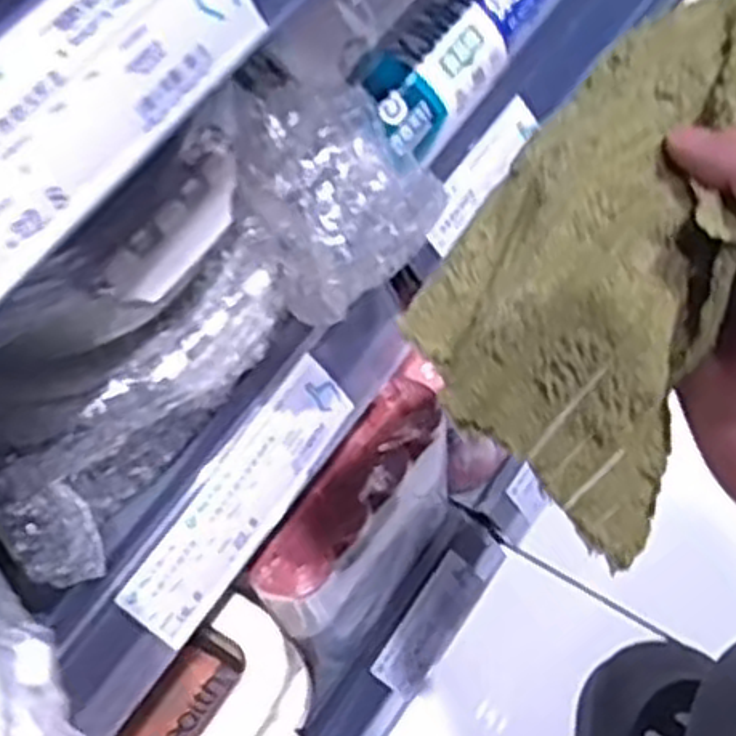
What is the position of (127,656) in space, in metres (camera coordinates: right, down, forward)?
(-0.098, 0.118, 0.427)

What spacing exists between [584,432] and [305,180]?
0.138m

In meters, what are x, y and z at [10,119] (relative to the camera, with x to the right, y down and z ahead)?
(-0.080, -0.055, 0.251)

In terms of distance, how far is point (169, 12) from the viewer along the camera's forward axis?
271 millimetres

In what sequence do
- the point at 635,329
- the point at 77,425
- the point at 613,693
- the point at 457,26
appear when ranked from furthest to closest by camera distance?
the point at 613,693 → the point at 457,26 → the point at 77,425 → the point at 635,329

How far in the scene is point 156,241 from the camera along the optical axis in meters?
0.324

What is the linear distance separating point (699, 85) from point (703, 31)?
21 millimetres

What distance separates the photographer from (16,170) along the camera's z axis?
9.91 inches

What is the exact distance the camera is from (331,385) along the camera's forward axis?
18.73 inches

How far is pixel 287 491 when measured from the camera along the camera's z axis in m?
0.469

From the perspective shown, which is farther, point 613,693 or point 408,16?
point 613,693

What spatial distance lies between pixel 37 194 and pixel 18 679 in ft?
0.404

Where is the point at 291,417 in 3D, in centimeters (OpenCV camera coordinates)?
(-3.4, 2.2, 46.7)

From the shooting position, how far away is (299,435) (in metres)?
0.470

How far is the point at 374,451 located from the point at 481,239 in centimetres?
23.3

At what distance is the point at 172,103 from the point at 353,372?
8.91 inches

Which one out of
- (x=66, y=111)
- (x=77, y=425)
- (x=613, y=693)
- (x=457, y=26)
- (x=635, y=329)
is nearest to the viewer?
(x=66, y=111)

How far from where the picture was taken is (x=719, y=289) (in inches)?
11.29

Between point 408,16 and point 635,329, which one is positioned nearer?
point 635,329

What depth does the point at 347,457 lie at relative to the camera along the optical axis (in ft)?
1.816

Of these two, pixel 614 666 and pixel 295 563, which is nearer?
pixel 295 563

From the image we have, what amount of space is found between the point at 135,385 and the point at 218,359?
0.105 feet

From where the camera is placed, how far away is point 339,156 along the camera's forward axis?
0.377m
